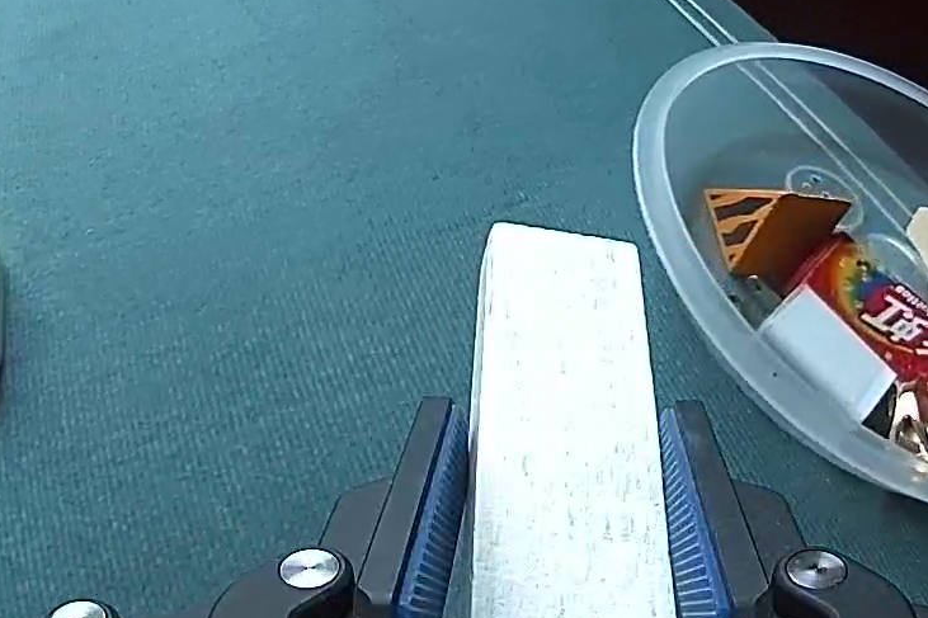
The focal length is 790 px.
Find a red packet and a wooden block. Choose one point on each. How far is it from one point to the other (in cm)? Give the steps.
Red packet: pixel (918, 343), depth ~ 23.6 cm
Wooden block: pixel (571, 584), depth ~ 10.1 cm
Offset across the image ~ 11.7 cm
Depth offset = 23.6 - 10.1 = 13.5 cm
Straight-line distance = sqrt(offset across the image**2 + depth offset**2) = sqrt(11.7**2 + 13.5**2) = 17.9 cm
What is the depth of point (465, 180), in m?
0.276
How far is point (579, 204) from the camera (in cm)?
28.2
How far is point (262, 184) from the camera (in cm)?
25.0
